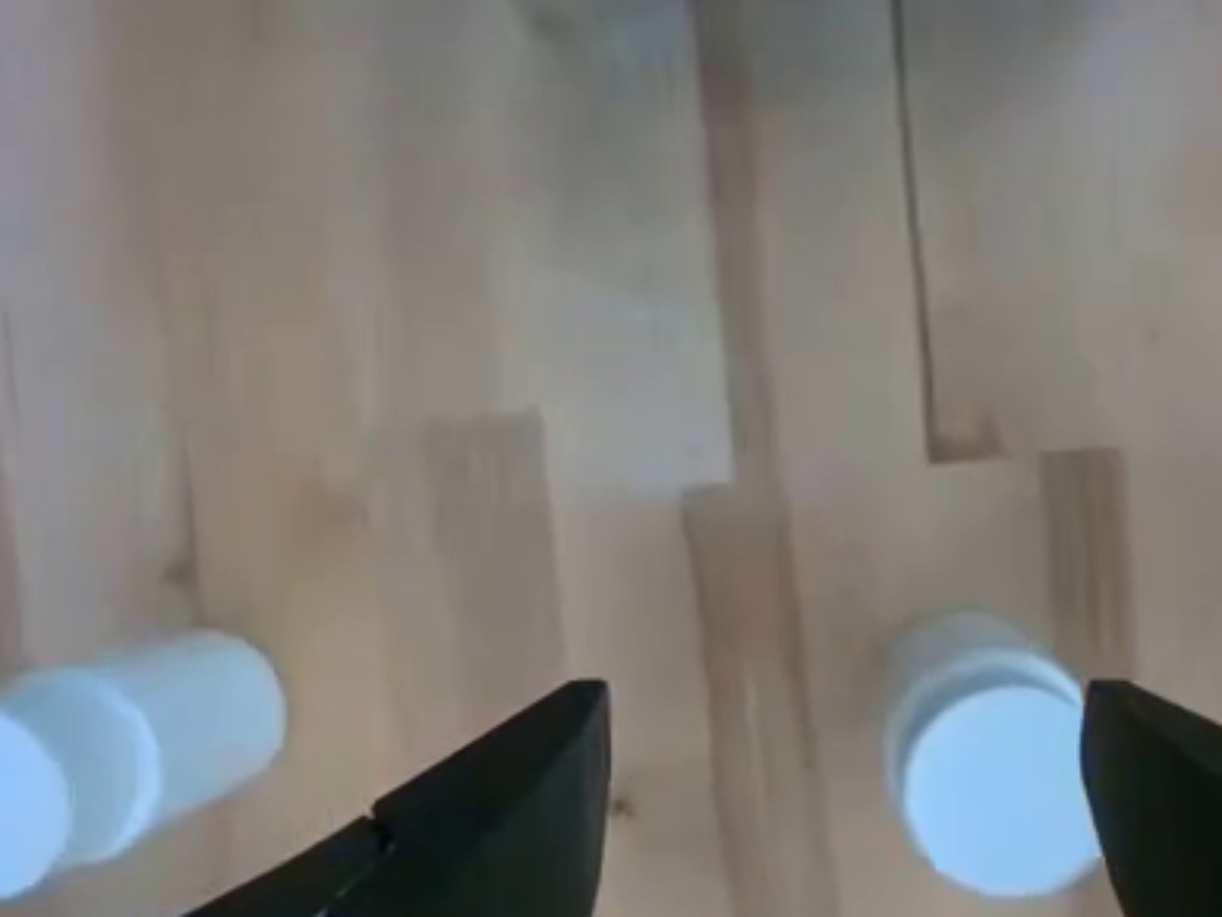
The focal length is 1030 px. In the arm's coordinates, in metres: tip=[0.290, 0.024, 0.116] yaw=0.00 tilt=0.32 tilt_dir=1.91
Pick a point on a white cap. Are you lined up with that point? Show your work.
White cap: pixel (984, 697)
Going straight down, the gripper lands at: (877, 613)
Offset right in the image ≈ 0.017 m
Offset up in the image ≈ -0.005 m
Image right, in the arm's axes = (cos(yaw), sin(yaw)) = (cos(0.00), sin(0.00)) = (1.000, 0.000)
Image up, in the arm's axes = (-sin(yaw), cos(yaw)) = (0.000, 1.000)
Move = offset right × image right + offset up × image up = 0.017 × (1.000, 0.000) + (-0.005) × (0.000, 1.000) = (0.017, -0.005) m
Target = tip + move = (0.290, 0.024) + (0.017, -0.005) = (0.307, 0.019) m
Distance to move = √(0.017² + (-0.005)²) = 0.018 m
Lined up (within 0.02 m)? 0.018 < 0.02, so yes
